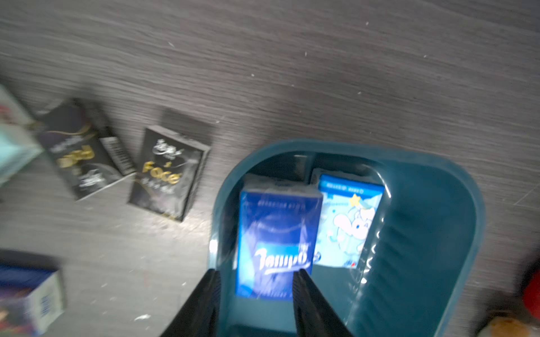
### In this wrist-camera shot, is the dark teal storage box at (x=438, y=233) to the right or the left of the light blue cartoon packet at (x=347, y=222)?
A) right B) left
A

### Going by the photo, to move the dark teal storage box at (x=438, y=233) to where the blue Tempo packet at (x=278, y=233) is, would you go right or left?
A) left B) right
A

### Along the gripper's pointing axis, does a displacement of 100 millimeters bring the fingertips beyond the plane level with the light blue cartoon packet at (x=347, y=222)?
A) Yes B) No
A

